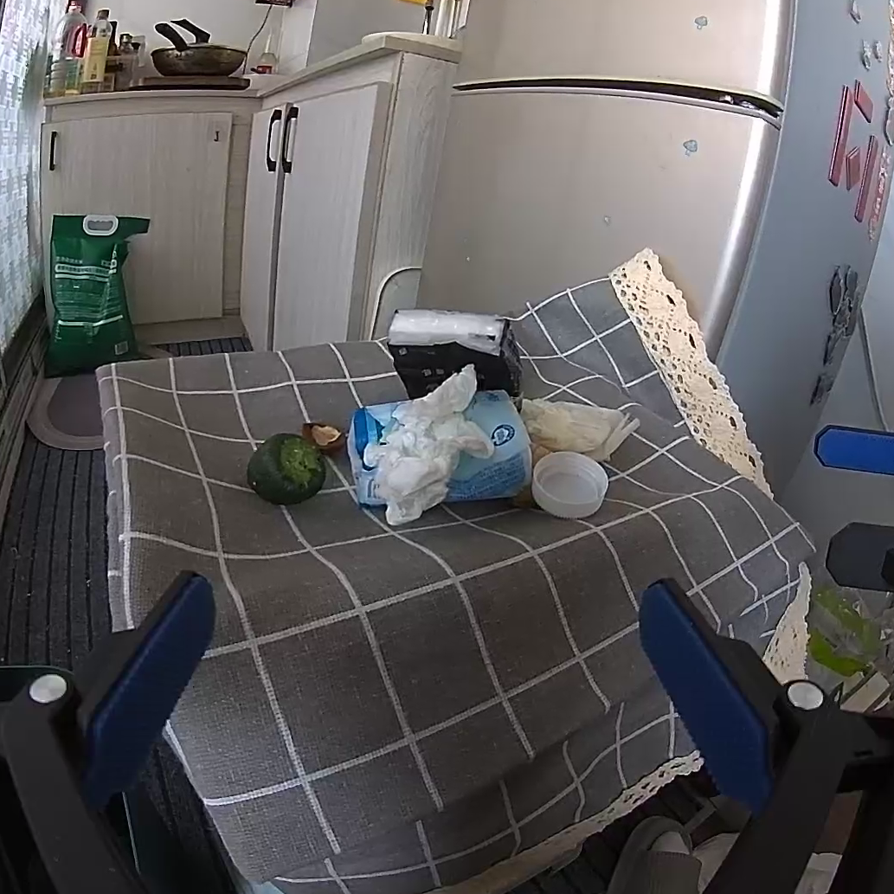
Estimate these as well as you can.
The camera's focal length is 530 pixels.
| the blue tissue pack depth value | 8.2 inches |
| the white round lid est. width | 1.2 inches |
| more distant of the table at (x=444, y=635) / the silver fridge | The silver fridge |
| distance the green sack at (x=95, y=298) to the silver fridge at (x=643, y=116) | 50.5 inches |
